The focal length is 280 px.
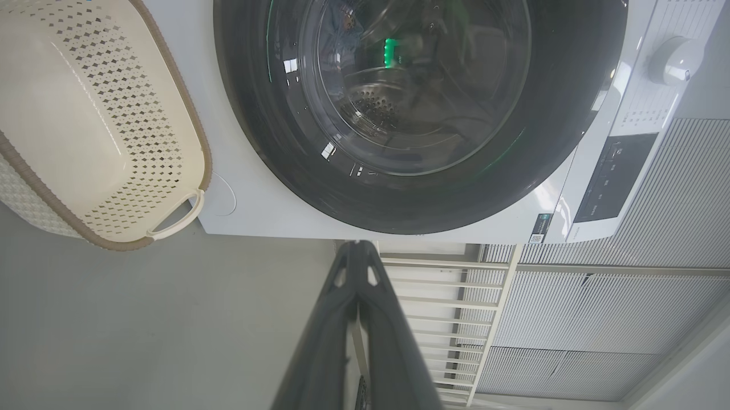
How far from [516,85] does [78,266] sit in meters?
0.634

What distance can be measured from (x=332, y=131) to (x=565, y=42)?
0.309 m

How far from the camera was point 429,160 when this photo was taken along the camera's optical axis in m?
0.423

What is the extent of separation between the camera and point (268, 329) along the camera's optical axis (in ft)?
2.880

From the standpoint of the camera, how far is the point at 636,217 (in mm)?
1203

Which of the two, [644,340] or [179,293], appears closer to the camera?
[179,293]

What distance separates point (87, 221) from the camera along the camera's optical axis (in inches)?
13.75

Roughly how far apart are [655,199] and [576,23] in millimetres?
1356

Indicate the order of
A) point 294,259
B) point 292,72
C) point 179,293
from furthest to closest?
point 294,259, point 179,293, point 292,72

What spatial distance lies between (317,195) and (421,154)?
0.558 ft

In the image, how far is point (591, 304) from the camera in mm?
1482

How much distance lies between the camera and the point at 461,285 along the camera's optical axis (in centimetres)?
169.7

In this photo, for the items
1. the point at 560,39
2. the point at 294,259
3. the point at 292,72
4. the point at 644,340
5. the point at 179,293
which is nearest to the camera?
the point at 560,39

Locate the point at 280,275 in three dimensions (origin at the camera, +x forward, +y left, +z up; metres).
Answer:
(0.972, 0.293, -0.268)

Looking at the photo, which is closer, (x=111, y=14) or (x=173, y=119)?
(x=111, y=14)

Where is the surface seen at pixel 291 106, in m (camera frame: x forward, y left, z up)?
(0.374, 0.099, 0.126)

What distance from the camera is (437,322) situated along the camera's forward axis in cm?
189.1

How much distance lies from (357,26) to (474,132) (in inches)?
8.56

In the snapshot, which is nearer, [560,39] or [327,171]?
[560,39]

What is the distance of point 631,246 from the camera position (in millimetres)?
1275

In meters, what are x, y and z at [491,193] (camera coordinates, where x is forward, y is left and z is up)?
(0.394, -0.180, 0.007)

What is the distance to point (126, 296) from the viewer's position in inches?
16.82

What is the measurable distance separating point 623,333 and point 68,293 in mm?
2335
